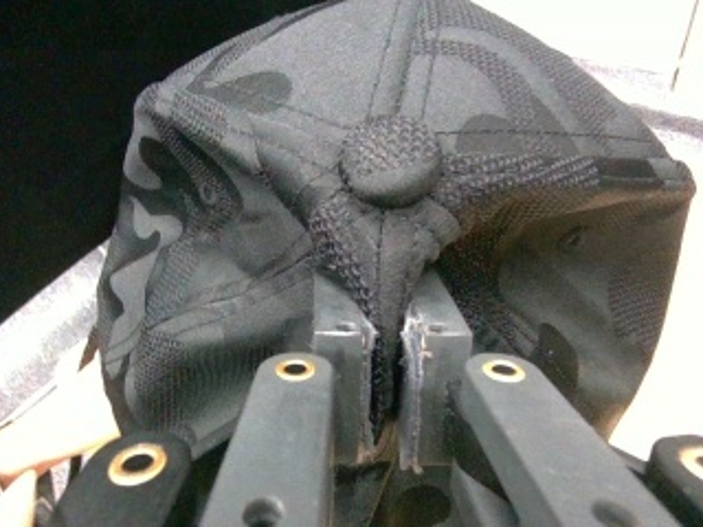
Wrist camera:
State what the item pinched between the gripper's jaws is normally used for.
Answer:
It is worn on the head, often to shade the face from the sun.
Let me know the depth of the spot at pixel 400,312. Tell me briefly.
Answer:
96 mm or so.
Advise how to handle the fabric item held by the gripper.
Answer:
Grip a fold firmly, without tearing it.
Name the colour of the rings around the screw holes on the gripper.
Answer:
Gold or brass
